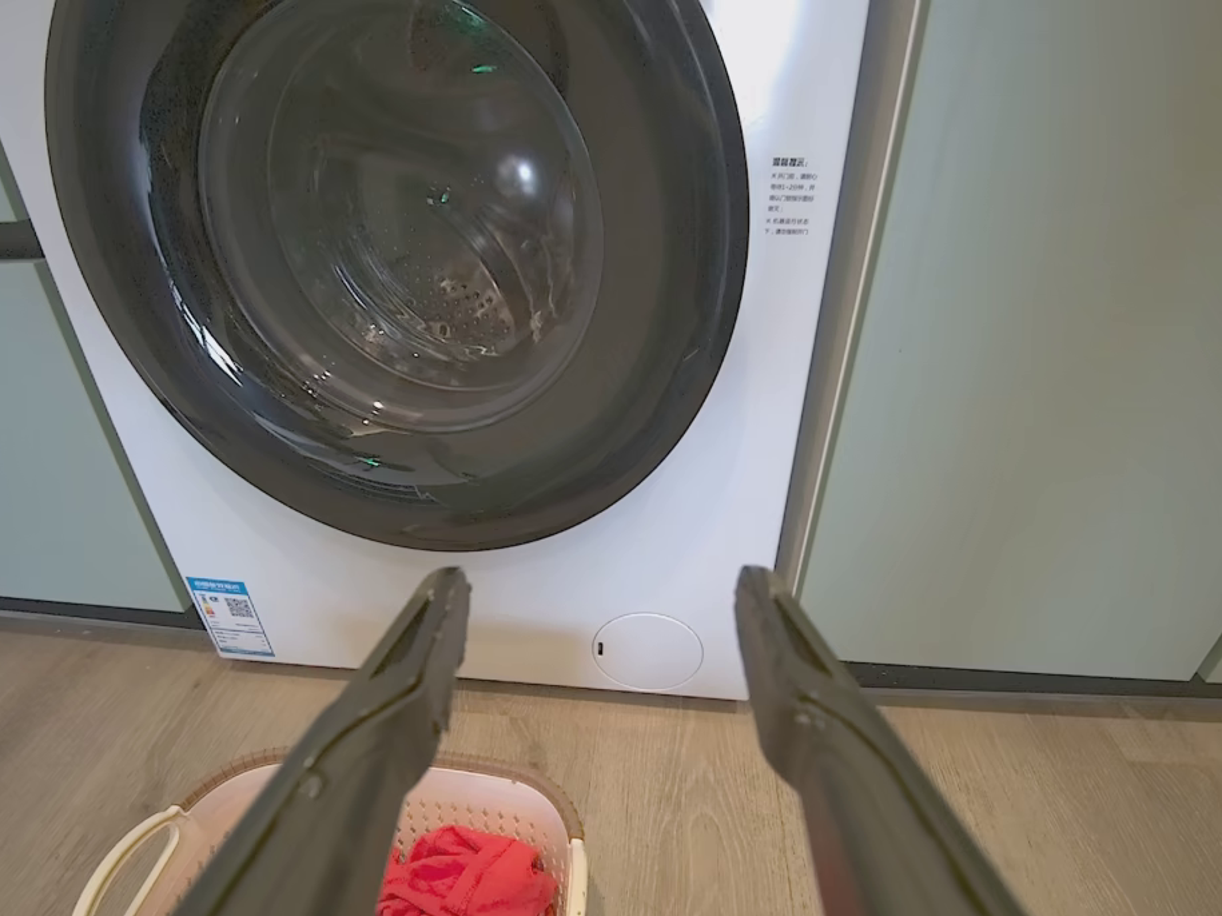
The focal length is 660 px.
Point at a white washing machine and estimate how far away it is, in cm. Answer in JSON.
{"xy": [433, 224], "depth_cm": 48.5}
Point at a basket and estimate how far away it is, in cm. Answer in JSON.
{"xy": [481, 796], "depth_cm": 49.8}
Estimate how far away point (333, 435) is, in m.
0.56
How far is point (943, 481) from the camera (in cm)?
55.6
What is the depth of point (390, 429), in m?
0.56
